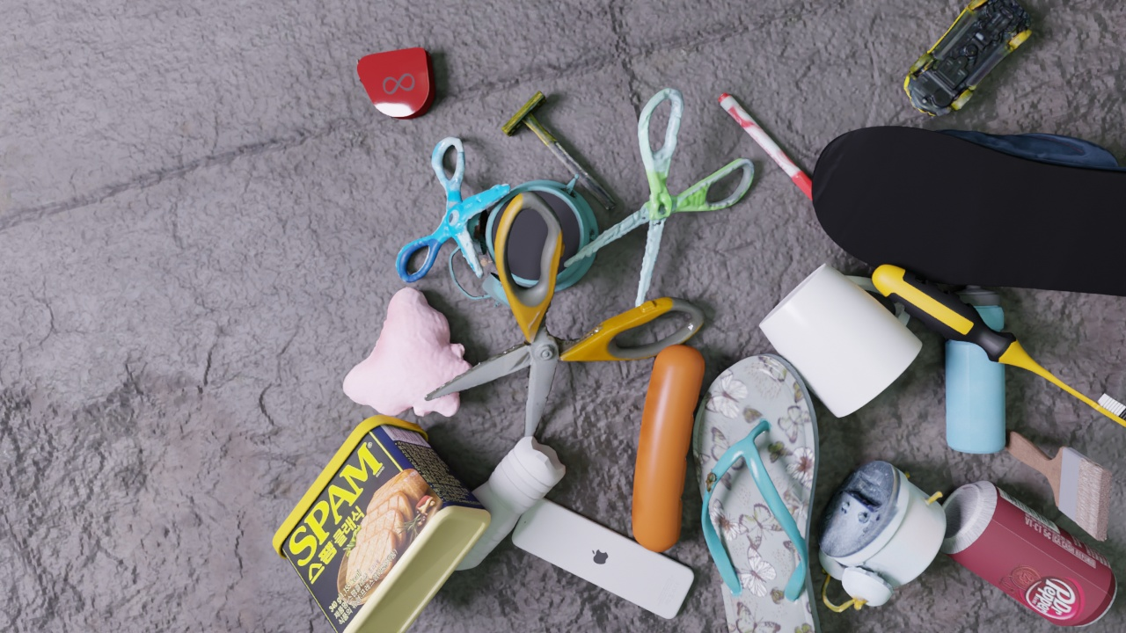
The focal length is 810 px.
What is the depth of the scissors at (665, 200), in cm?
60.0
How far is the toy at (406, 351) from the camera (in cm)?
63.3
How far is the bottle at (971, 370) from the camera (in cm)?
60.8
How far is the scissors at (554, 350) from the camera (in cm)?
59.7
